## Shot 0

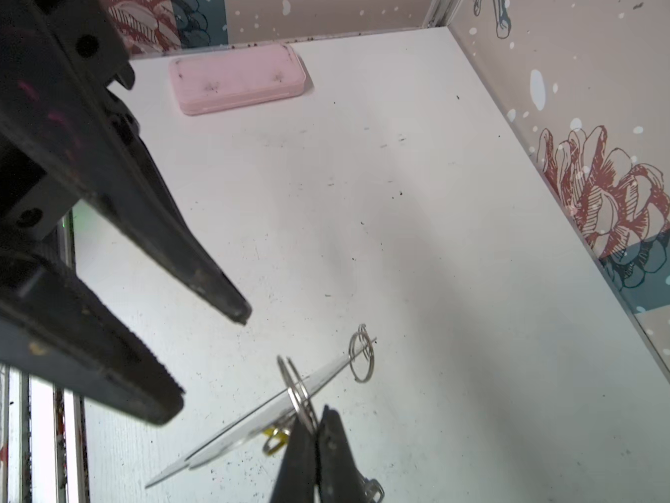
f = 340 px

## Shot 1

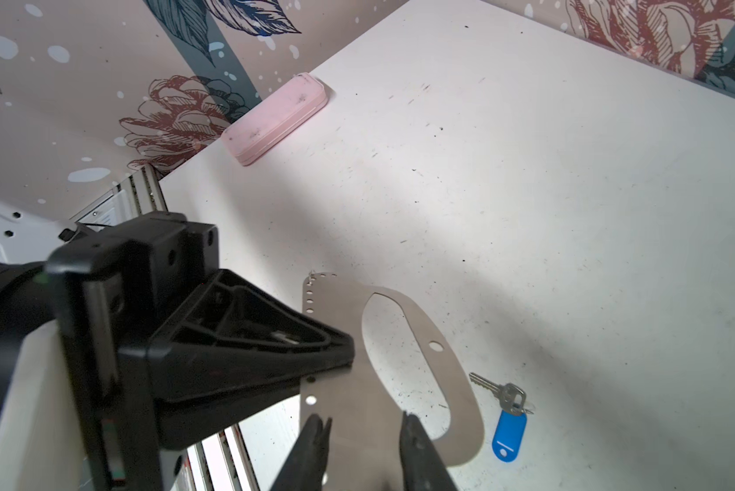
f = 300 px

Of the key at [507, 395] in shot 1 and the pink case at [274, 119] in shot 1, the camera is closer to the key.
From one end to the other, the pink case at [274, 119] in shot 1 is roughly 8 in.
